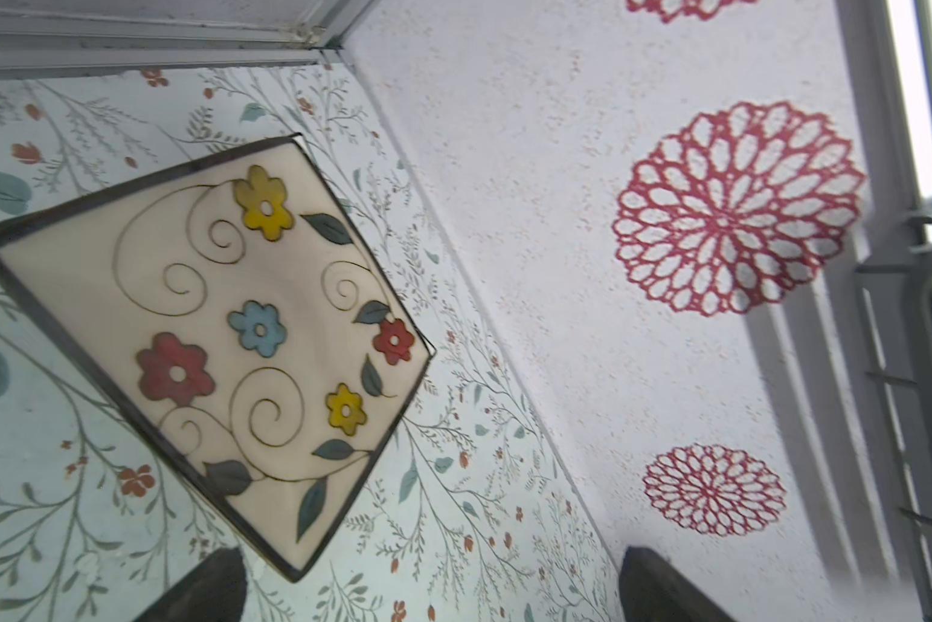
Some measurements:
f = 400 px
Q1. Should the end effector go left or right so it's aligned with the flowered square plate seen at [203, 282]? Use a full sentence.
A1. To center on the flowered square plate, the arm must translate left.

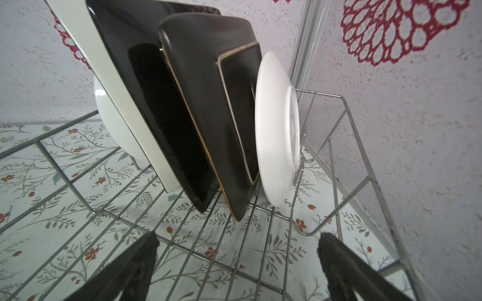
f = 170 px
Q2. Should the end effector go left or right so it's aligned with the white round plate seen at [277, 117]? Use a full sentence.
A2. To center on the white round plate seen at [277, 117], the arm must translate right.

